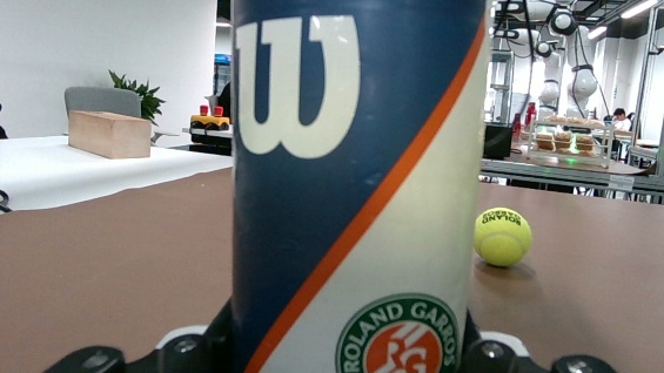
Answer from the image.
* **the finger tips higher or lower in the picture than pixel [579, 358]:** higher
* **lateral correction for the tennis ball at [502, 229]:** right
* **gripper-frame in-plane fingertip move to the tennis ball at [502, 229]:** right 5.8 inches; down 2.2 inches
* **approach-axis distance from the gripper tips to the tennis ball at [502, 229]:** 13.4 inches
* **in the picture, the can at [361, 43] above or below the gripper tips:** above
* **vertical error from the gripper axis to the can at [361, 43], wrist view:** up 3.5 inches
